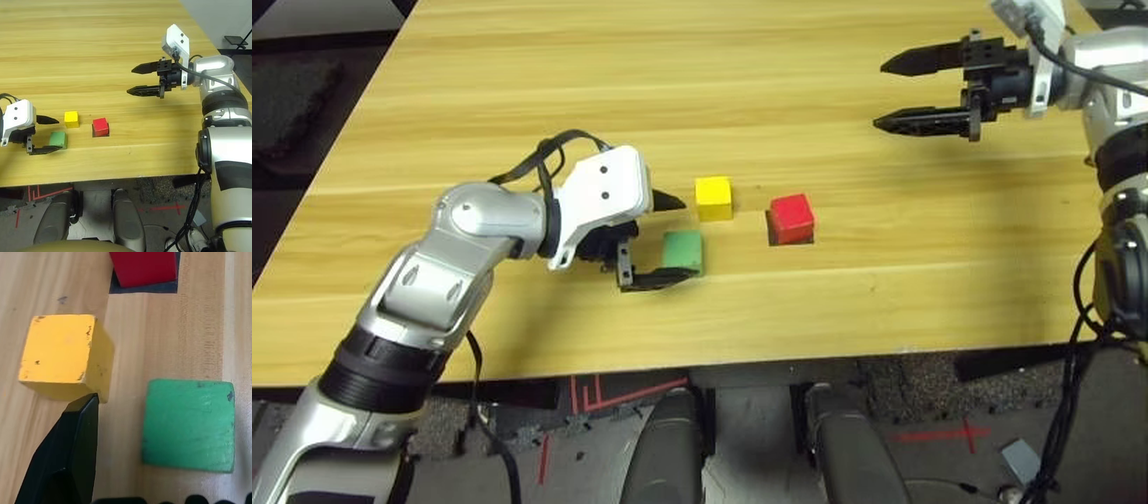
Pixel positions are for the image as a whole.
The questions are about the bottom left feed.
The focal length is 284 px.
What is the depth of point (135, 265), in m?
0.181
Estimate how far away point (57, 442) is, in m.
0.085
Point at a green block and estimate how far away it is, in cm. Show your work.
Position in the image: (188, 425)
Edges: (143, 422), (234, 427)
Size in the image = √((234 - 143)² + (427 - 422)²) = 91 px
Actual size ≈ 4.2 cm
Distance from the camera = focal length × actual size / size in the image = 284 × 4.2 / 91 = 13.1 cm
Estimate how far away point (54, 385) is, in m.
0.146
